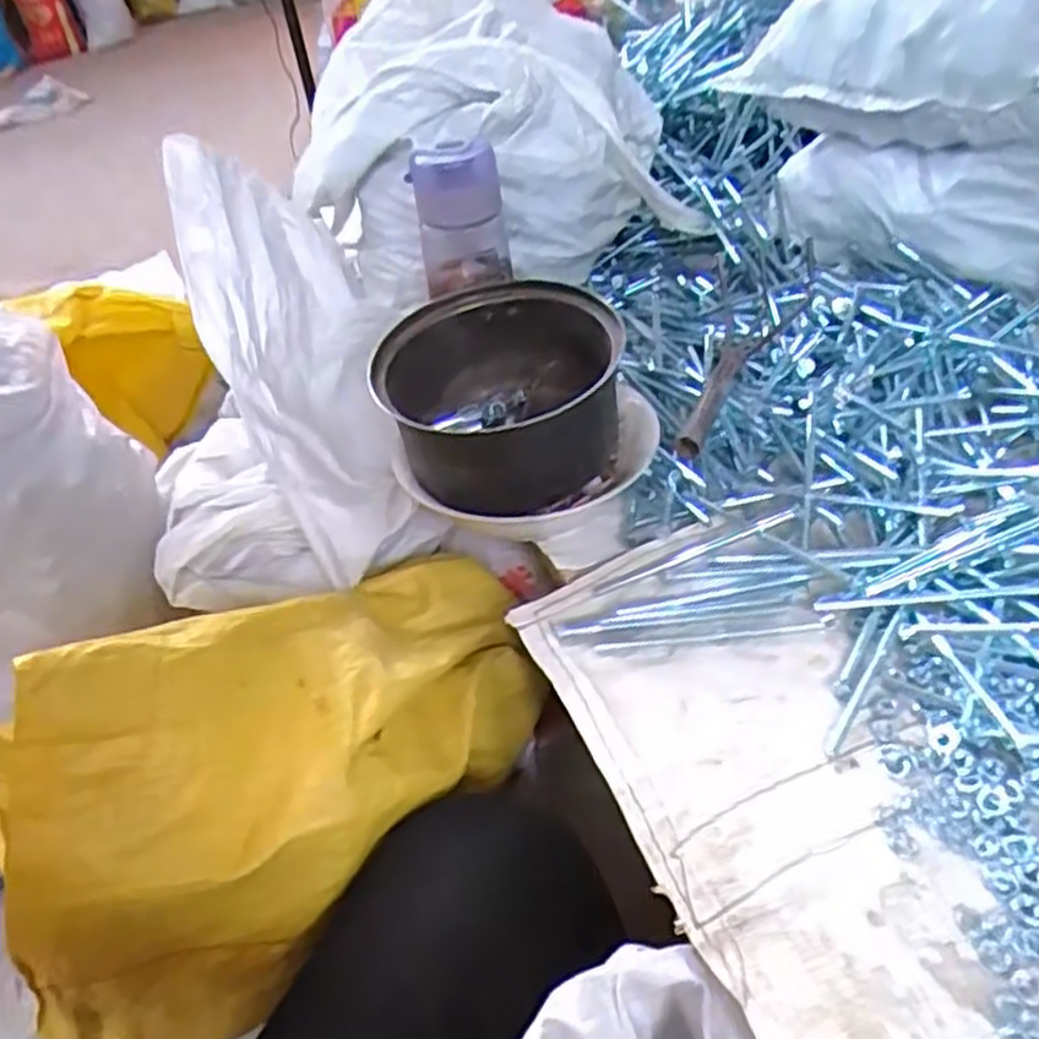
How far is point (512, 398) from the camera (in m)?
0.570
